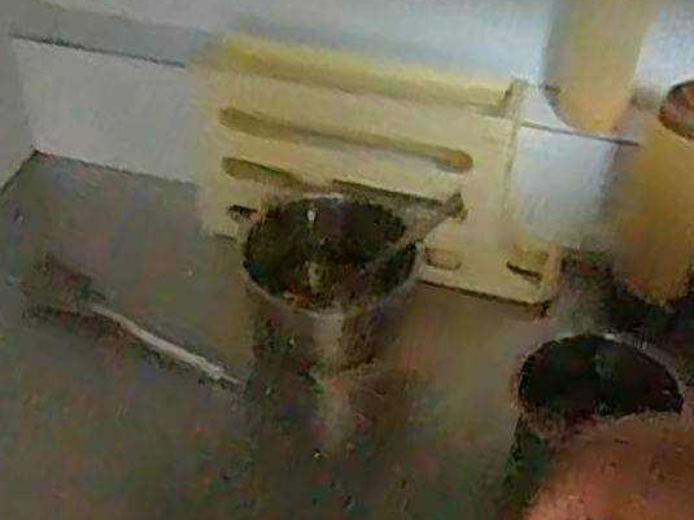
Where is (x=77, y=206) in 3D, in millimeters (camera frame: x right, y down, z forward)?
(-261, -51, 997)

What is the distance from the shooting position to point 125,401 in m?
0.966

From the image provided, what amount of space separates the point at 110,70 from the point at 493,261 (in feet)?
1.378

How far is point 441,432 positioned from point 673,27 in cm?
40.4

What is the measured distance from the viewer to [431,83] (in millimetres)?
931

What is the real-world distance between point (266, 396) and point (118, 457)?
0.515ft

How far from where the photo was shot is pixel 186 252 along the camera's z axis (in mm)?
1013

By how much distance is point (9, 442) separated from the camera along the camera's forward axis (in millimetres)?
972

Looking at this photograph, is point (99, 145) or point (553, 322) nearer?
point (553, 322)

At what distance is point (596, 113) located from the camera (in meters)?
1.001

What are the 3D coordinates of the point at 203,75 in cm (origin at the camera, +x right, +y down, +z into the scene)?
(-13.1, -16.8, 94.2)

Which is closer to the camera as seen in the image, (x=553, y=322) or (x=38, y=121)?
(x=553, y=322)

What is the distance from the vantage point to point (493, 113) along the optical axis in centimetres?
88.3

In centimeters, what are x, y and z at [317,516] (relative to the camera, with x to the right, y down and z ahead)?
(-2.8, 24.1, 97.6)

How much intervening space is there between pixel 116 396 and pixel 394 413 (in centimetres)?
26.1

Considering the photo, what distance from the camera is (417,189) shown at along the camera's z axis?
950 mm

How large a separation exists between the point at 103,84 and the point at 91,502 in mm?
409

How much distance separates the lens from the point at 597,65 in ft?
3.115

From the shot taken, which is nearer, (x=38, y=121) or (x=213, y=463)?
(x=213, y=463)

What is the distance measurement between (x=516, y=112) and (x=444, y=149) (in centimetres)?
7.0

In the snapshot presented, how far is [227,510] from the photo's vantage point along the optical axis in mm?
978
